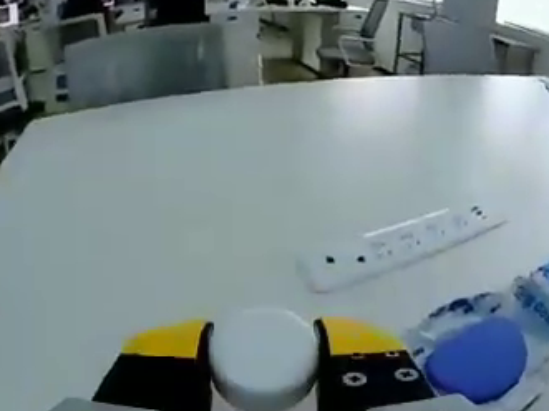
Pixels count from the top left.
**Find the real distance, not the image one, between the table at (138,219) and the power strip at (400,246).
Options: 7 centimetres | 14 centimetres | 31 centimetres**
31 centimetres

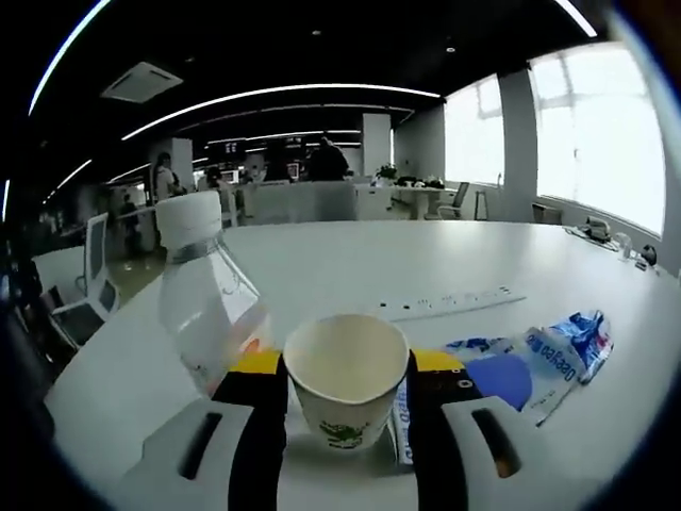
**Find the real distance, not the image one, between the spot at pixel (215,425) and the white table at (351,261).
Options: 87 centimetres | 176 centimetres | 21 centimetres | 43 centimetres**
43 centimetres

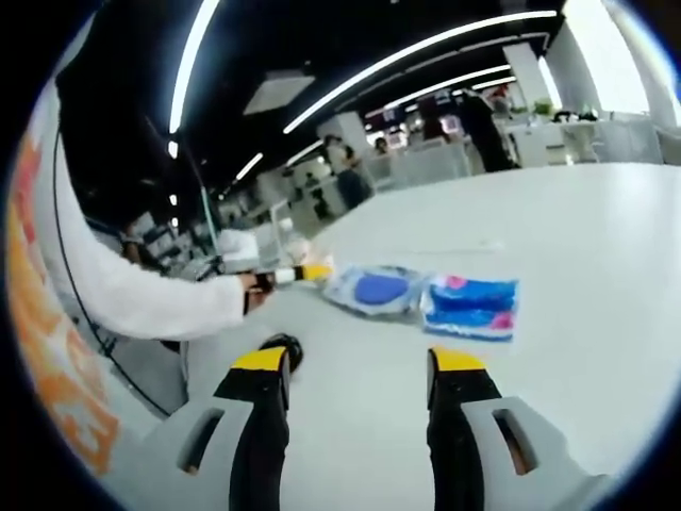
**Find the real distance, not the image one, between the spot at pixel (237,333) and the blue-and-pink packet at (471,306).
Options: 51 centimetres | 33 centimetres**
51 centimetres

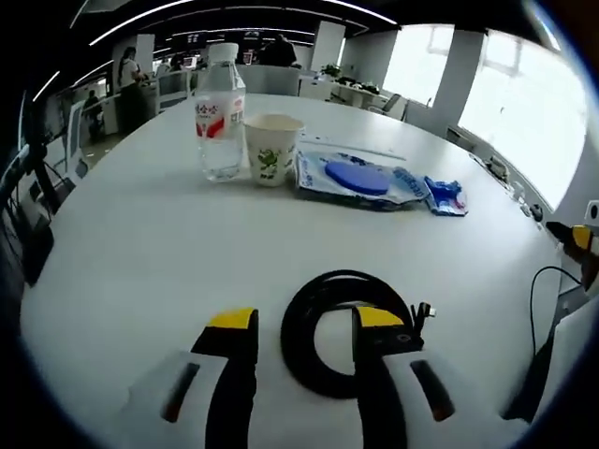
**Find the real distance, not the image one, between the spot at pixel (326,354) and the spot at pixel (270,233).
Options: 19 centimetres | 12 centimetres | 29 centimetres | 8 centimetres**
12 centimetres

